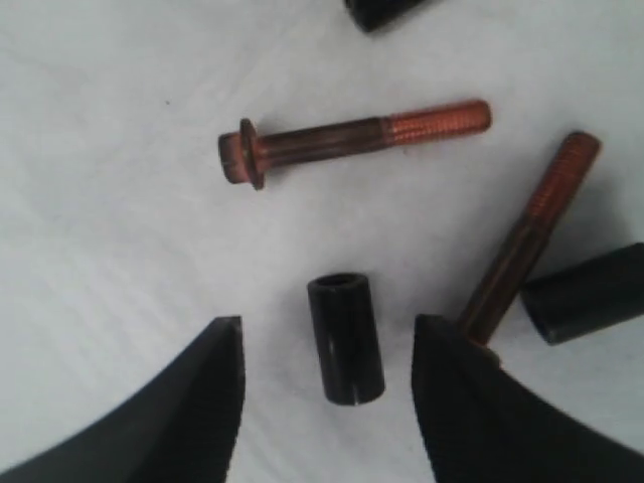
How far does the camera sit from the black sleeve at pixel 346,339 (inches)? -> approximately 5.3 in
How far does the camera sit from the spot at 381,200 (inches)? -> approximately 5.7 in
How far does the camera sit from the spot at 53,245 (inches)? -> approximately 6.1 in
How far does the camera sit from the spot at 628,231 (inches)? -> approximately 5.5 in
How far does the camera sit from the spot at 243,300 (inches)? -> approximately 6.0 in
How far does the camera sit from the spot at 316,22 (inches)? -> approximately 5.6 in
